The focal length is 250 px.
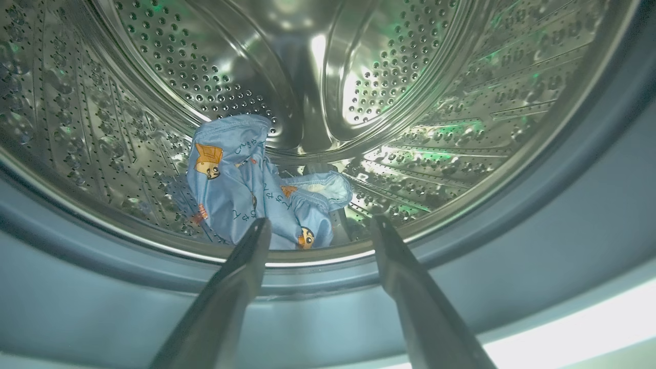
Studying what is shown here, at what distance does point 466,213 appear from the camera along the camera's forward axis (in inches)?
6.48

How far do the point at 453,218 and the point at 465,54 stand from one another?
28.3 cm

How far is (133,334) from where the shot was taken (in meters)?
0.13

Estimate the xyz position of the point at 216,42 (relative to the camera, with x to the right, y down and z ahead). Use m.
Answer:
(-0.151, -0.188, 0.341)

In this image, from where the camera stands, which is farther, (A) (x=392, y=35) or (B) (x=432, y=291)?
(A) (x=392, y=35)

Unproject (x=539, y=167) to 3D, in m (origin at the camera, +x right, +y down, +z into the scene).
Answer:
(0.112, -0.006, 0.130)

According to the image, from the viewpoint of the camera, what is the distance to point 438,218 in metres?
0.18

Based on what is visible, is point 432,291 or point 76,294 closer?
point 432,291

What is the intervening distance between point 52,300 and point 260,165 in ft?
0.67

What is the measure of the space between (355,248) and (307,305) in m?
0.06

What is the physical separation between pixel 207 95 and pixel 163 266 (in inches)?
11.13

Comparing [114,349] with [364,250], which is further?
[364,250]

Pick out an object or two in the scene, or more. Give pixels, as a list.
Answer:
- grey-blue rubber ring (512, 257)
- steel drum (409, 76)
- light blue garment (246, 189)

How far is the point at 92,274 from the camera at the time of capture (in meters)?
0.14

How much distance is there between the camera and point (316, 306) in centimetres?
17.6

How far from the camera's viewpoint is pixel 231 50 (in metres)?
0.35

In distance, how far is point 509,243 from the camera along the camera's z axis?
138mm

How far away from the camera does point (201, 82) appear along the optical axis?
361mm
